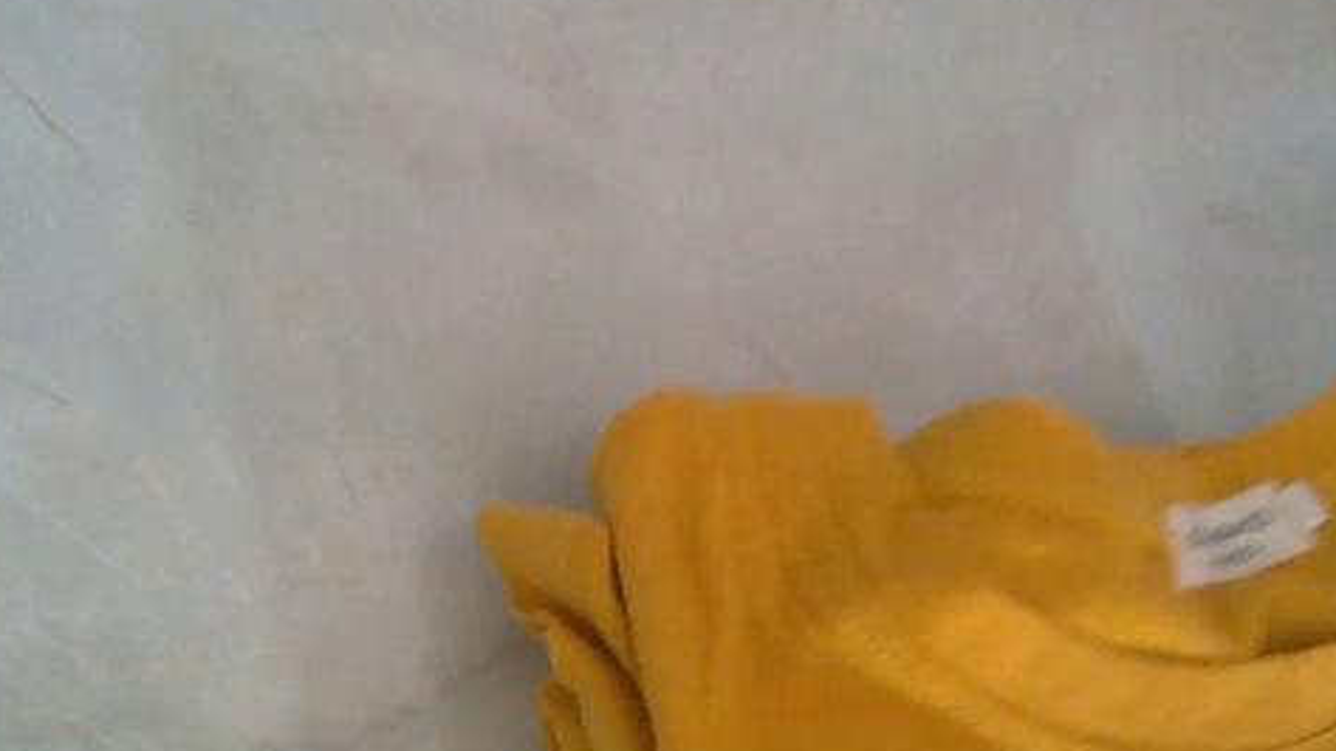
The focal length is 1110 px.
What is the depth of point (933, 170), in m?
0.292
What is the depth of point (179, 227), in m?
0.199
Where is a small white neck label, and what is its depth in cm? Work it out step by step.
Position in the image: (1258, 529)
Edge pixels: (1238, 495), (1258, 571)
Size in the image = √((1258 - 1238)² + (571 - 495)²) = 79 px
Physical size ≈ 1.6 cm
Depth = focal length · physical size / size in the image = 1110 · 1.6 / 79 = 22.5 cm
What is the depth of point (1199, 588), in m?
0.221
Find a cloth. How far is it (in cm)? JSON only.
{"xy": [800, 605], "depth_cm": 17.9}
